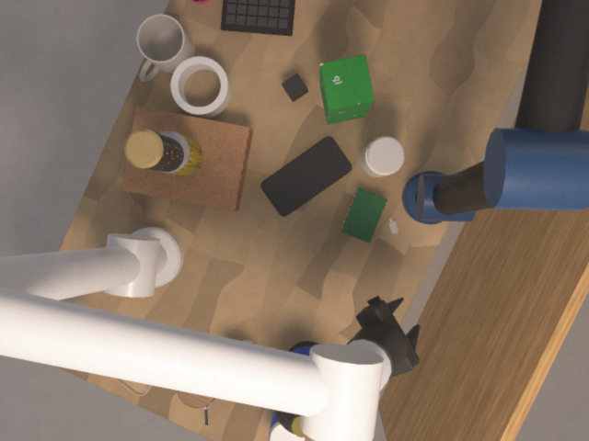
Q: what is distance of point x=211, y=4 to the camera
I need it in cm. Answer in JSON.
A: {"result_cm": 112.5}
Q: What distance separates the box at x=346, y=89 from the camera? I need it in cm. Answer in JSON.
A: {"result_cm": 92.4}
Q: Distance from camera to the jar at x=382, y=156: does it exceed 140 centimeters? Answer in JSON.
A: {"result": false}
Q: How far apart are the cube at x=294, y=87 and the box at x=346, y=89 in real space, point to point? I need it in cm. Answer in JSON.
A: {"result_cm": 18.8}
Q: What distance is the cube at x=294, y=87 from the camera at? I need it in cm. Answer in JSON.
A: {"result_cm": 109.1}
